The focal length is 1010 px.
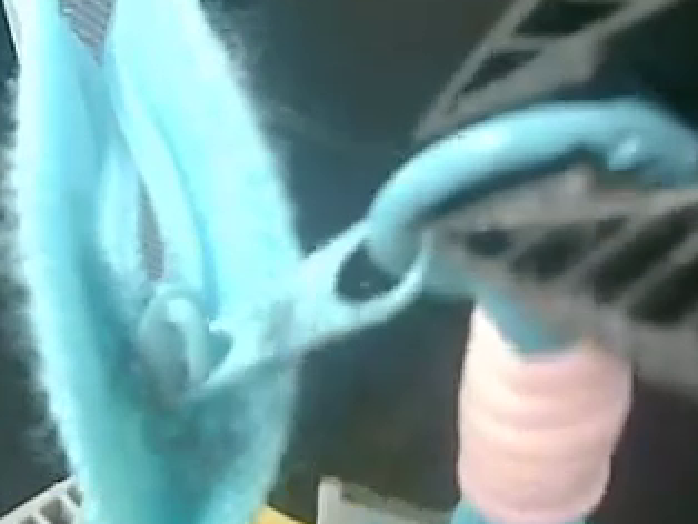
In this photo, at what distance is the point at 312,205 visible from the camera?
0.420 metres

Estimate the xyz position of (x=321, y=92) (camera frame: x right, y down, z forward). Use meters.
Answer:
(-0.013, -0.079, 0.477)

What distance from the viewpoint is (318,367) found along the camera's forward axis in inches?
14.10

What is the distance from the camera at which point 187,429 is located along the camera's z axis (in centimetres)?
12.1

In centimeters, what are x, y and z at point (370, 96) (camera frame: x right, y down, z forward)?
(0.9, -7.5, 46.8)

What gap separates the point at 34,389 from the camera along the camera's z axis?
14.68 inches

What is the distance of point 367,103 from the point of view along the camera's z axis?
466mm

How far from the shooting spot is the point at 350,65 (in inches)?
19.19

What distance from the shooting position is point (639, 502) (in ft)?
1.022

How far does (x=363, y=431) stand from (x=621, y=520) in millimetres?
82

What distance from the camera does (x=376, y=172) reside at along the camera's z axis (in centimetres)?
43.0

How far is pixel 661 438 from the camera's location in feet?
1.074

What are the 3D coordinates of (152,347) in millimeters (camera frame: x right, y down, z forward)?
(-24, 10, 121)
